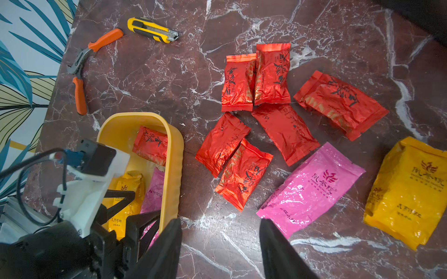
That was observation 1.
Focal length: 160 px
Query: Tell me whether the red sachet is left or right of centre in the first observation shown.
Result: right
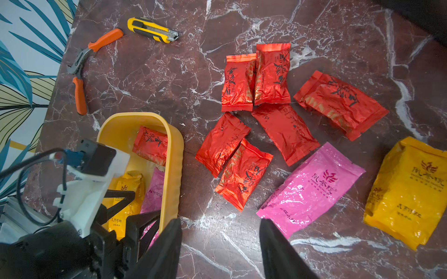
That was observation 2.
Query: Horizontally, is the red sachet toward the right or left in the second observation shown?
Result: right
